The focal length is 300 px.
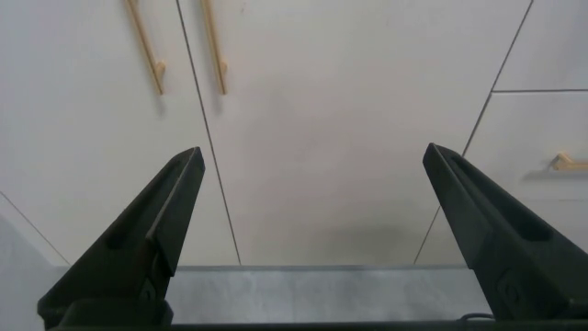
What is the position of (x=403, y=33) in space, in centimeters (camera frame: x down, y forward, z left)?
(-15.1, 33.9, -12.7)

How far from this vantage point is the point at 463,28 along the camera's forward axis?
0.335 m

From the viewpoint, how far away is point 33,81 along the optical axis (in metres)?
0.385

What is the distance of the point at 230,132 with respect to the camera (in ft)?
1.434

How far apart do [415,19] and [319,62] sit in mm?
115

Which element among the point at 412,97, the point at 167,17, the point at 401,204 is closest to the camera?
the point at 167,17

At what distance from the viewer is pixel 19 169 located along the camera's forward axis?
497mm

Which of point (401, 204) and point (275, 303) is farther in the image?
point (275, 303)

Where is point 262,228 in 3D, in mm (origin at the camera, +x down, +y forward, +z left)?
(123, 599, 60)

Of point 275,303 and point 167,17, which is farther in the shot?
point 275,303

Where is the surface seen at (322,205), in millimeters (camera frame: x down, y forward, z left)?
(71, 547, -55)

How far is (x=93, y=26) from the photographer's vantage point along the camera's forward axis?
1.101 ft

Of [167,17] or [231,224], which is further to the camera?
[231,224]

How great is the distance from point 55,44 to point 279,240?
1.569ft

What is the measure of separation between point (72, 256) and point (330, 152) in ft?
2.127

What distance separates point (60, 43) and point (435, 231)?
0.670 meters

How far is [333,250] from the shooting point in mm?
652

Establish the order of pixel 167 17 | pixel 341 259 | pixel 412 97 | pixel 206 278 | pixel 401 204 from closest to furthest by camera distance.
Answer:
pixel 167 17 → pixel 412 97 → pixel 401 204 → pixel 341 259 → pixel 206 278

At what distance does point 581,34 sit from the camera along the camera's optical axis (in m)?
0.341

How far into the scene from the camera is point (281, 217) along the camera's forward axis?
0.572 m

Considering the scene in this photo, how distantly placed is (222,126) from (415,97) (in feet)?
0.877

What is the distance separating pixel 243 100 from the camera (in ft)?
1.310

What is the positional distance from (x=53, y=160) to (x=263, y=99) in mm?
366
